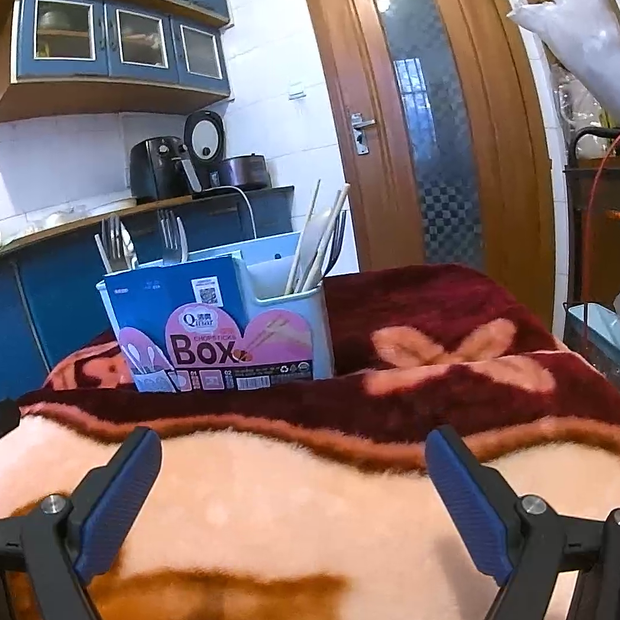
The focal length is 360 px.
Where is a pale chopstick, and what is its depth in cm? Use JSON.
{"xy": [315, 270], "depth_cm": 27.3}
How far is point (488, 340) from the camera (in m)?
0.298
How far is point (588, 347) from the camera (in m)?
0.365
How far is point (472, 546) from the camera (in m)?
0.072
